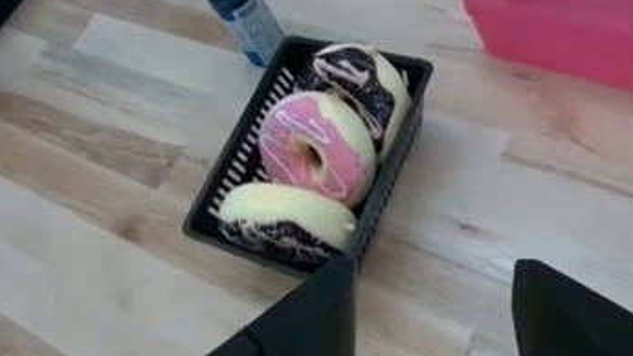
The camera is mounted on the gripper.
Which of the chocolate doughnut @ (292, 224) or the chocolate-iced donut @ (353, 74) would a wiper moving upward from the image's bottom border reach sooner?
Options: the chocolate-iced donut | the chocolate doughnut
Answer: the chocolate doughnut
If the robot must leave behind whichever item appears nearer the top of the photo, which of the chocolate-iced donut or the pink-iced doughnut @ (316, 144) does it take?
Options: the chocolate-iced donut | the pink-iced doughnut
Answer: the pink-iced doughnut
